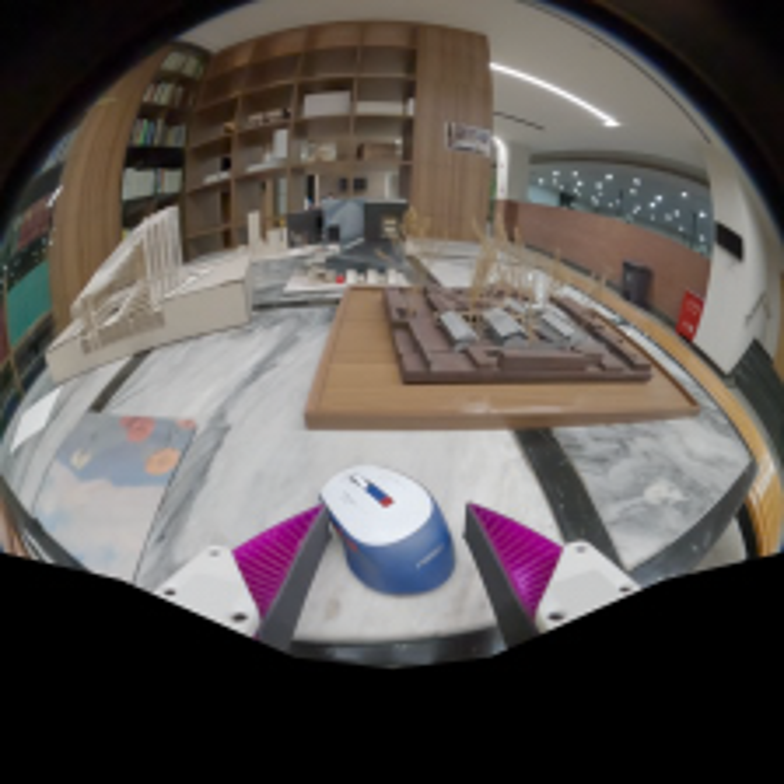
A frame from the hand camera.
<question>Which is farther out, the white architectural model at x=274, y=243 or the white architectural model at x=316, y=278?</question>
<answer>the white architectural model at x=274, y=243</answer>
